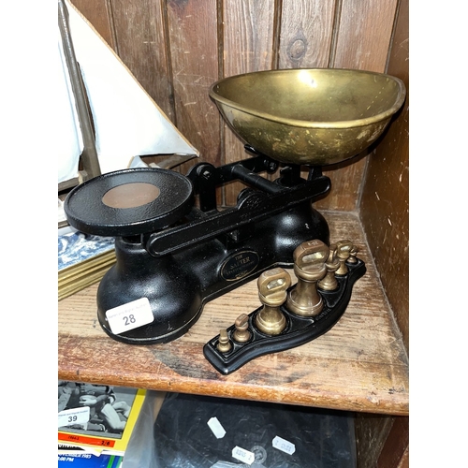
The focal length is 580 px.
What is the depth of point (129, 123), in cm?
72.3
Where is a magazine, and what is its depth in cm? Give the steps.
Position in the image: (96, 416)
Edge pixels: (58, 421), (139, 411)
Span in the image = √((139 − 58)² + (421 − 411)²) = 82 px
True span ≈ 10.8 cm
Depth = focal length × true span ÷ span in the image = 580 × 10.8 ÷ 82 = 76.4 cm
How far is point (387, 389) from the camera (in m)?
0.560
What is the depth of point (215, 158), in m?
0.836
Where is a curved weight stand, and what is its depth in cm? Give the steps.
Position in the image: (291, 330)
Edge pixels: (214, 366), (364, 272)
Span in the image = √((364 − 214)² + (366 − 272)²) = 177 px
True span ≈ 18.4 cm
Depth = focal length × true span ÷ span in the image = 580 × 18.4 ÷ 177 = 60.3 cm
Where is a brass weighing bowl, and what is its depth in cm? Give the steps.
Position in the image: (309, 111)
Edge pixels: (221, 111), (401, 106)
Span in the image = √((401 − 221)² + (111 − 106)²) = 180 px
True span ≈ 20.0 cm
Depth = focal length × true span ÷ span in the image = 580 × 20.0 ÷ 180 = 64.4 cm
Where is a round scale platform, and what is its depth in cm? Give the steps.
Position in the image: (129, 202)
Edge pixels: (65, 211), (192, 193)
Span in the image = √((192 − 65)² + (211 − 193)²) = 128 px
True span ≈ 12.7 cm
Depth = focal length × true span ÷ span in the image = 580 × 12.7 ÷ 128 = 57.5 cm
